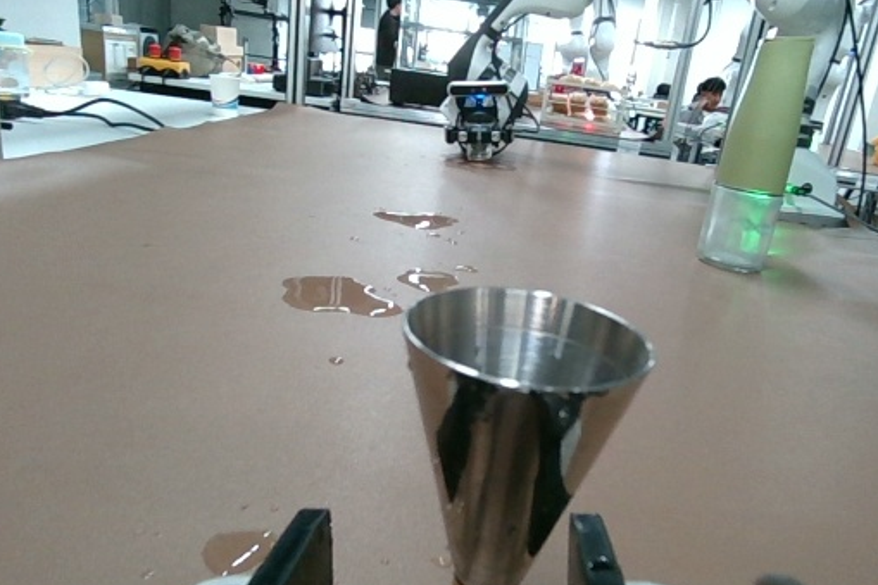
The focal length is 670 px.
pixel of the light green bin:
light green bin not visible
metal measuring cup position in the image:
525,427
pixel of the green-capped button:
no green-capped button in view
